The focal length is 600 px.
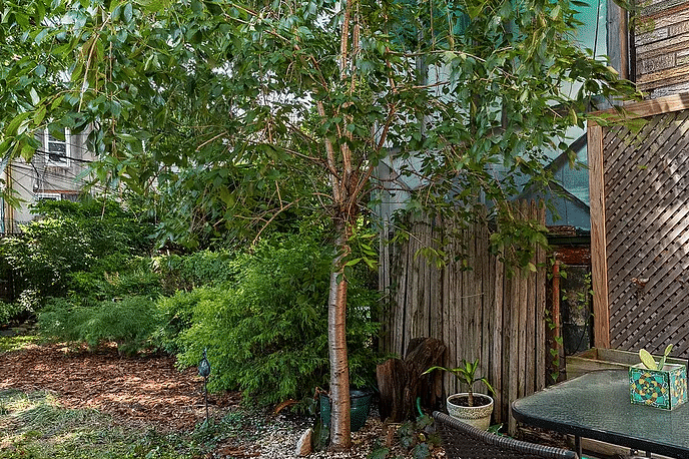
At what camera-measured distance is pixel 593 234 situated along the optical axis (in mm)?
3915

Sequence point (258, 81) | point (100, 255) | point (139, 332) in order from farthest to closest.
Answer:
point (100, 255) → point (139, 332) → point (258, 81)

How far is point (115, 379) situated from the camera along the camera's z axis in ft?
21.7

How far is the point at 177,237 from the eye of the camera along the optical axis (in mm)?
3617

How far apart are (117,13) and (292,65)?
118 cm

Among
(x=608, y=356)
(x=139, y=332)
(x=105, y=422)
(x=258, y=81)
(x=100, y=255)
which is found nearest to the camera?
(x=258, y=81)

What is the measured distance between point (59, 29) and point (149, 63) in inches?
11.6

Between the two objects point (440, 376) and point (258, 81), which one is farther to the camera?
point (440, 376)

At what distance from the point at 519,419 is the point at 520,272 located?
5.75 feet

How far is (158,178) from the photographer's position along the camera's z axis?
323 cm

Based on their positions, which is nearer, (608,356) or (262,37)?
(262,37)

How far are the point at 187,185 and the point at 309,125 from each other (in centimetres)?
73

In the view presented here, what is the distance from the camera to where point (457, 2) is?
12.6ft

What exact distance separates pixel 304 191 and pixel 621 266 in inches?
83.5

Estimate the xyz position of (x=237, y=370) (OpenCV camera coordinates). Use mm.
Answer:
(-768, 1042, 4452)

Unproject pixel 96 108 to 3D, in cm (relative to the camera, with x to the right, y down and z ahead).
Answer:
(-77, -37, 202)

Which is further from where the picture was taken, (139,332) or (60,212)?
(60,212)

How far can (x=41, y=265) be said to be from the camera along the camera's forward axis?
10.4 m

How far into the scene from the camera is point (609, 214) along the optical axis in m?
3.84

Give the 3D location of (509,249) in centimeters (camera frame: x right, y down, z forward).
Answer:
(107, 13, 378)

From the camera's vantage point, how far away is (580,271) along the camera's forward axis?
4274mm

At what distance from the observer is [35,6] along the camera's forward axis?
7.82 ft

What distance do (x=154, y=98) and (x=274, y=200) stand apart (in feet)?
4.67
